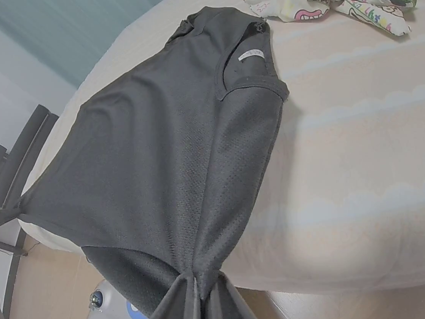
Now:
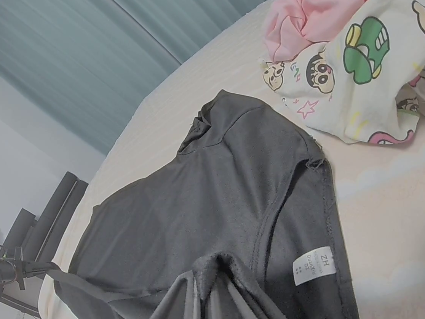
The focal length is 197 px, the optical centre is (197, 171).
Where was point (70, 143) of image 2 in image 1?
[43, 76]
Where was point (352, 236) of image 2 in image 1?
[279, 55]
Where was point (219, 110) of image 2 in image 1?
[202, 17]
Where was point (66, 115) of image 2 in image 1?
[40, 46]
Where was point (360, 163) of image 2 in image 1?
[289, 29]
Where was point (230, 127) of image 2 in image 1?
[209, 21]
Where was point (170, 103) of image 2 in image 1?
[156, 24]
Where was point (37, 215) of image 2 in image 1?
[8, 149]
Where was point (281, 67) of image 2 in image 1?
out of view
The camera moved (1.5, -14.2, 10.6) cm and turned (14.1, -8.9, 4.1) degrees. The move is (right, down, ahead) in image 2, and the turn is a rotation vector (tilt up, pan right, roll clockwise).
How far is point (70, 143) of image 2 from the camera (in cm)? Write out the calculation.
In image 1: (43, 76)
Lens distortion: too large to triangulate
Depth by eye ≈ 218.3 cm
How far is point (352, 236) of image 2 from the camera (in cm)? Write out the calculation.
In image 1: (279, 55)
Lens distortion: too large to triangulate
Depth by eye ≈ 11.4 cm
